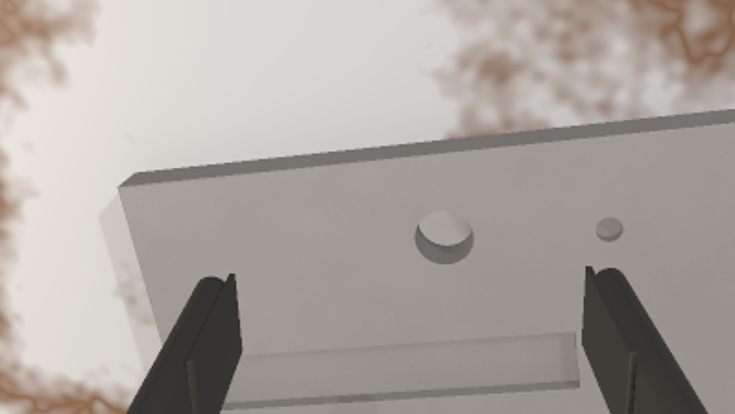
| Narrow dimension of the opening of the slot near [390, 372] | 0.02 m |
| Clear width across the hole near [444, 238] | 0.02 m |
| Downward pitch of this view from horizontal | 65° |
